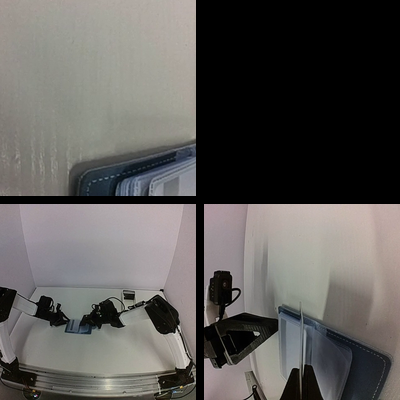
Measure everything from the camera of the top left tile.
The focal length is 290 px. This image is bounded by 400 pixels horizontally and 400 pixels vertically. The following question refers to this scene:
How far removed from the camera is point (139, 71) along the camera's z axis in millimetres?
118

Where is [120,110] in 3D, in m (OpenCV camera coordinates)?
(0.009, 0.005, 0.111)

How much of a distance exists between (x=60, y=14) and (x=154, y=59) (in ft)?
0.168

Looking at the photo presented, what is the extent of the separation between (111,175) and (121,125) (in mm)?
20

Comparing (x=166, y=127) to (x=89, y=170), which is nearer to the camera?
(x=89, y=170)

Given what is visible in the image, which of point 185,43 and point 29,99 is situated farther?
point 185,43

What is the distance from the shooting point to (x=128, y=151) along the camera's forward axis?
0.116 m

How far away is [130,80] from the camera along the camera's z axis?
11.4cm

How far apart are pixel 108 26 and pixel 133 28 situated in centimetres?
1.4

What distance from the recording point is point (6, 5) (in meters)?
0.078

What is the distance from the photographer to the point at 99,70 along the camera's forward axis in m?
0.103

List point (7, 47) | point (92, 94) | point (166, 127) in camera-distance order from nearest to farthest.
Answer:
1. point (7, 47)
2. point (92, 94)
3. point (166, 127)

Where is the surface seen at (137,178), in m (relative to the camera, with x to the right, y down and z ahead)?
(0.016, 0.032, 0.109)

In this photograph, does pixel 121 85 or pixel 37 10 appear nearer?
pixel 37 10

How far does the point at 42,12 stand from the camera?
0.282ft

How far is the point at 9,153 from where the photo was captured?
81 mm

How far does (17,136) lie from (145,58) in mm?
64

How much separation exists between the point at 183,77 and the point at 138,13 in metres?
0.045

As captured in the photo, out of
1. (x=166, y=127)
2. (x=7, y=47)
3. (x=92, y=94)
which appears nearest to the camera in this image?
(x=7, y=47)

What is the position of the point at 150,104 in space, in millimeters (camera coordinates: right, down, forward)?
(23, 3, 124)

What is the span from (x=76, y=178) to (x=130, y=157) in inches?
1.10

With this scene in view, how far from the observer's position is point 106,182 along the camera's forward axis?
0.103 meters

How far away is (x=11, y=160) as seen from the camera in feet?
0.268
